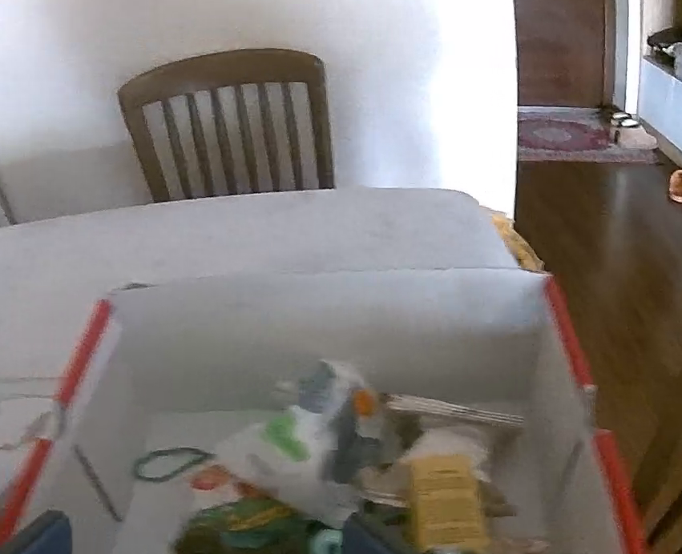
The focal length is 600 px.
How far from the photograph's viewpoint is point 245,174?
1363 mm

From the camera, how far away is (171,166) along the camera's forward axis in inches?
52.42

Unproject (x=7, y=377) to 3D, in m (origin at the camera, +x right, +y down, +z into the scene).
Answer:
(-0.292, 0.082, 0.461)

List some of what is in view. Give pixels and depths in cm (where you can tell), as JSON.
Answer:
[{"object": "teal ring", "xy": [325, 547]}, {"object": "white-and-green bag", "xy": [302, 446], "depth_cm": 28.8}, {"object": "yellow carton", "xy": [442, 511], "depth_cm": 26.2}]

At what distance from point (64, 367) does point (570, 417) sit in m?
0.397

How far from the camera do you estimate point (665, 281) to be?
1758mm

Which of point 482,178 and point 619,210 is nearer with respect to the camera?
point 482,178

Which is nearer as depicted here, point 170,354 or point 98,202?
point 170,354

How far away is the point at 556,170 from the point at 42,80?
197.0 centimetres

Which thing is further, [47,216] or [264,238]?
[47,216]

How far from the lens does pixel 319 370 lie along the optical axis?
0.339 m

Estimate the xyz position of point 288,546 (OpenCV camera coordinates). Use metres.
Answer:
(-0.024, 0.139, 0.288)

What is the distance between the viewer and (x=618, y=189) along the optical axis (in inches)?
89.01

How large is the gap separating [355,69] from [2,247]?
0.865 meters

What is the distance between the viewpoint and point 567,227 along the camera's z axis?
2.023m

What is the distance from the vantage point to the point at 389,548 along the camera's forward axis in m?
0.104

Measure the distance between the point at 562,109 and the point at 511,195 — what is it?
1730 millimetres

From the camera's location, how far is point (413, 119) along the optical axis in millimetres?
1338
